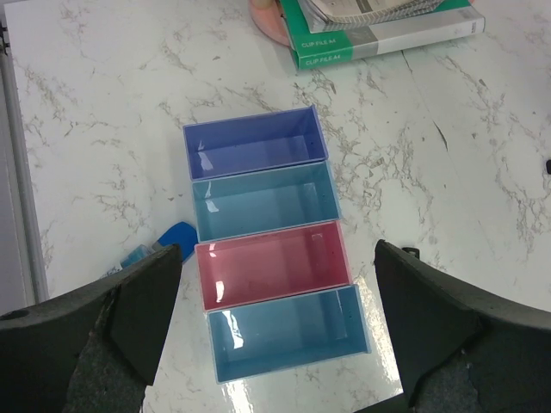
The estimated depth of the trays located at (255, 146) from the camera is 19.1 in.
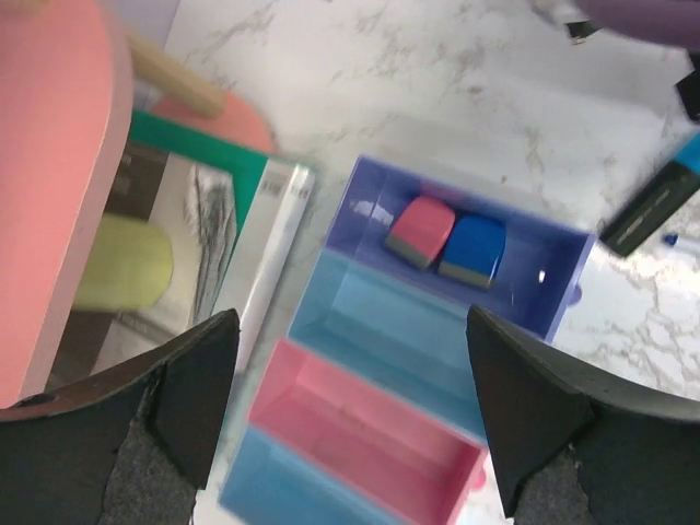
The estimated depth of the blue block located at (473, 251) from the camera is 12.9 in.
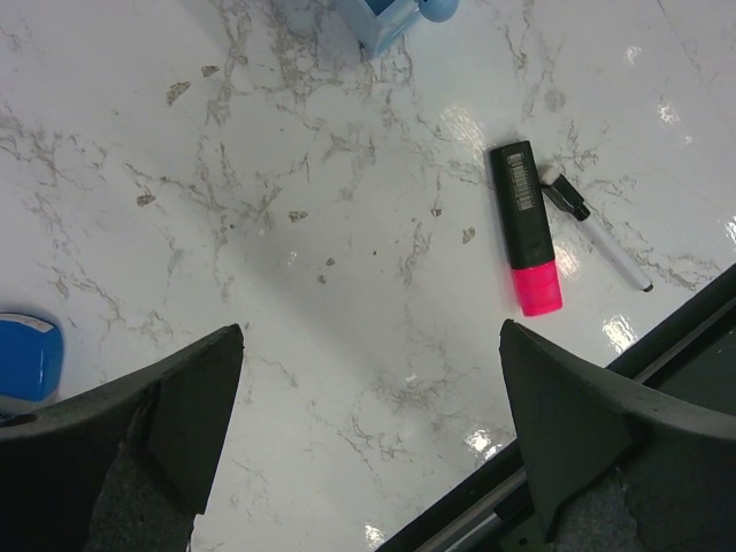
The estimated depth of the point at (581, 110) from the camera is 10.5 in.
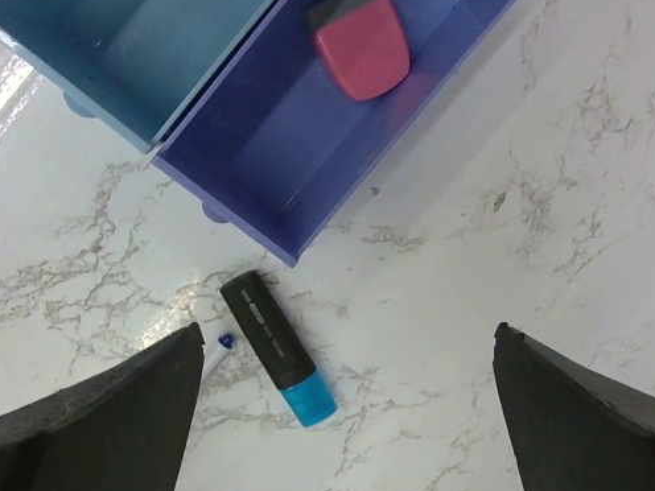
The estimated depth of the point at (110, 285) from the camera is 11.7 in.
